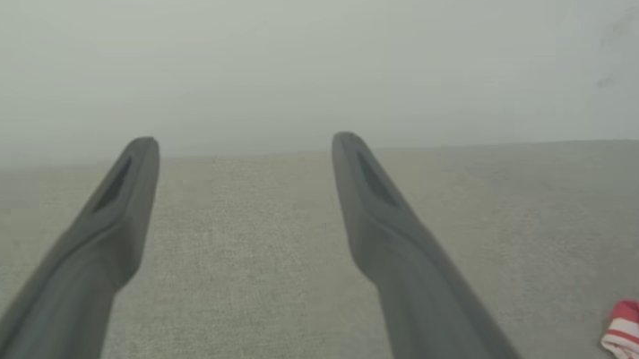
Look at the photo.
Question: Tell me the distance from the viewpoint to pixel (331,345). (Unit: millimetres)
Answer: 258 millimetres

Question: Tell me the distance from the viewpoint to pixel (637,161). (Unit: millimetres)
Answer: 527 millimetres

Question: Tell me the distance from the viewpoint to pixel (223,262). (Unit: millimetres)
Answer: 298 millimetres

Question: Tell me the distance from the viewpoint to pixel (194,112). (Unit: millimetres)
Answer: 575 millimetres

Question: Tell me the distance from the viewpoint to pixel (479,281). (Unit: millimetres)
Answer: 316 millimetres

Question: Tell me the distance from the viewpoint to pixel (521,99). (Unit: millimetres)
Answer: 730 millimetres

